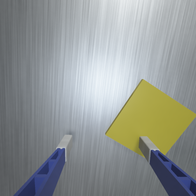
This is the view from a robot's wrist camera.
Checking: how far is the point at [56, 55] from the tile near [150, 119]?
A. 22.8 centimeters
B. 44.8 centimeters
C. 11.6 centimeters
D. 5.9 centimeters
C
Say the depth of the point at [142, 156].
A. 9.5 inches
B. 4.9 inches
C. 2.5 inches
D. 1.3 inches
B
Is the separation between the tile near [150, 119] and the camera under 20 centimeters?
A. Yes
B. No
A
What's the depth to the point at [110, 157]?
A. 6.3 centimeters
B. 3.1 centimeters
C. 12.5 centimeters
C
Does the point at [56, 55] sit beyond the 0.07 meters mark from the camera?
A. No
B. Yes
B
